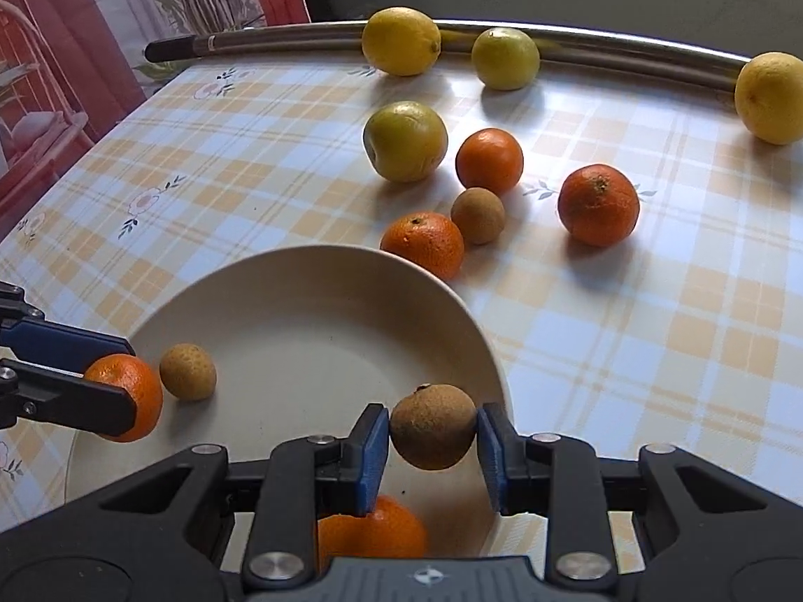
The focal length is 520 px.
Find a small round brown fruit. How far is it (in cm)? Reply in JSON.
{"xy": [434, 420], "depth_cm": 13.0}
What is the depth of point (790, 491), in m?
0.146
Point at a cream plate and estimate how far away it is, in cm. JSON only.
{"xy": [313, 335], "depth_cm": 23.7}
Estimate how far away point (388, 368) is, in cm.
21.7
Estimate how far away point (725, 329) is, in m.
0.195
